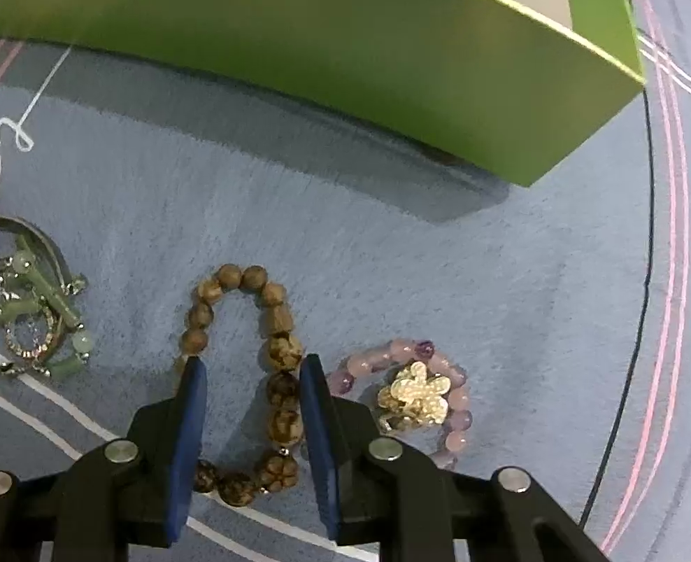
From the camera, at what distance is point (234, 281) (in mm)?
132

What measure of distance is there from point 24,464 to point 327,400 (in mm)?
114

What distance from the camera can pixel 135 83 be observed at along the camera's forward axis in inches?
5.54

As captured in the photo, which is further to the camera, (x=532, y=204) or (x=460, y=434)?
(x=532, y=204)

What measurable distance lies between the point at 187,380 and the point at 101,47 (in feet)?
0.45

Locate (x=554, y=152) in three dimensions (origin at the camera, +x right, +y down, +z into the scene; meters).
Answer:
(0.071, -0.040, 0.126)

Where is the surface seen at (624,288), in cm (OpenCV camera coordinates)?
(12.8, 0.5, 16.5)

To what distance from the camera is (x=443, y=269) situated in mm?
150

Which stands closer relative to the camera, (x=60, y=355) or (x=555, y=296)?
(x=60, y=355)

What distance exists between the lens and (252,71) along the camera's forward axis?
13.5 cm

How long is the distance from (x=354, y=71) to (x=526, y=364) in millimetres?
118

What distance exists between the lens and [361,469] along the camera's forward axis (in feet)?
0.25

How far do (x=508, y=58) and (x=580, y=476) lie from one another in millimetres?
156

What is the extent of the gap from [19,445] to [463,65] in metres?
0.19

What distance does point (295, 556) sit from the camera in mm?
123

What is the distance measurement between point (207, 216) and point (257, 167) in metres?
0.03

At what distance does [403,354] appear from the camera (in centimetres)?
13.9

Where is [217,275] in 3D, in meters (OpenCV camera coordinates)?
(-0.040, -0.002, 0.132)

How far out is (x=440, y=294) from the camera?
0.485 feet

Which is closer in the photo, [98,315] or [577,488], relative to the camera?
[98,315]

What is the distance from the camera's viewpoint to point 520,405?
5.78 inches
